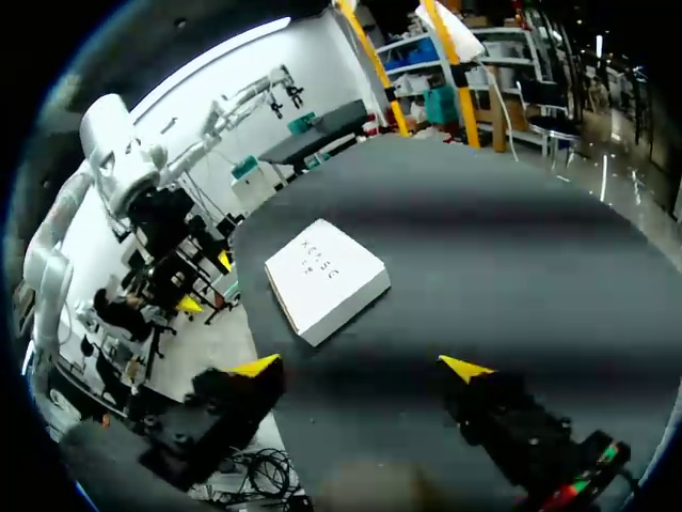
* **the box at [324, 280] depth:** 12.5in
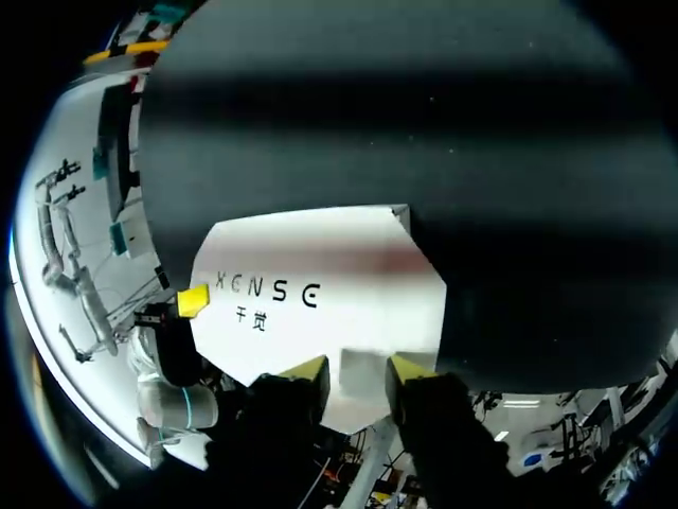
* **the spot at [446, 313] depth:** 7.5in
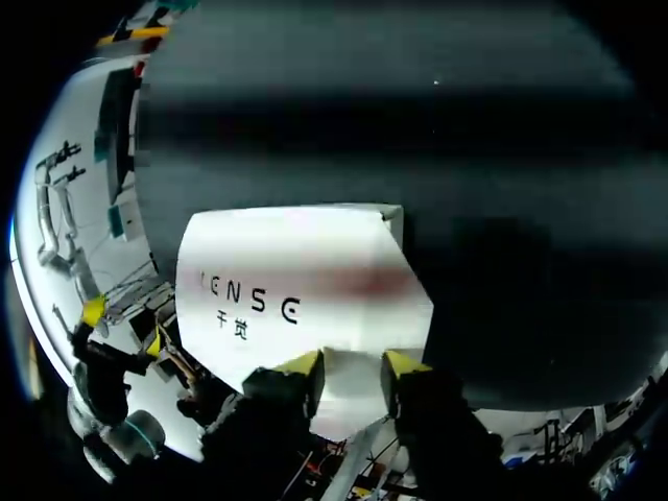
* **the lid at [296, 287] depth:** 4.6in
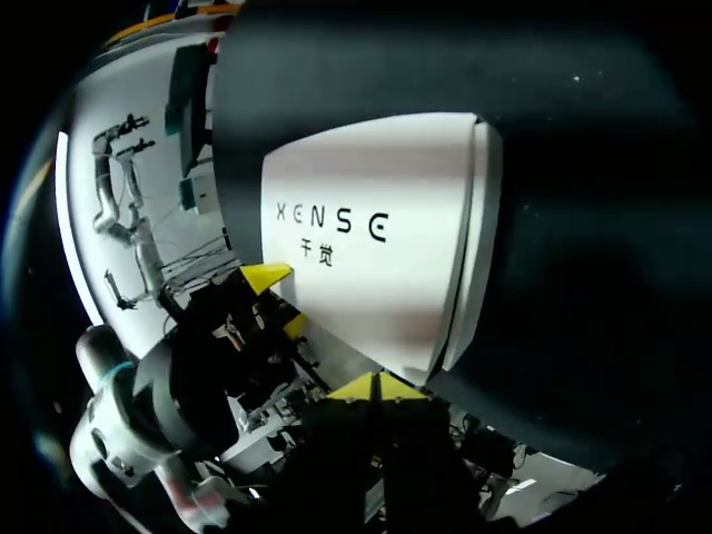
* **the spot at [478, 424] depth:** 32.7in
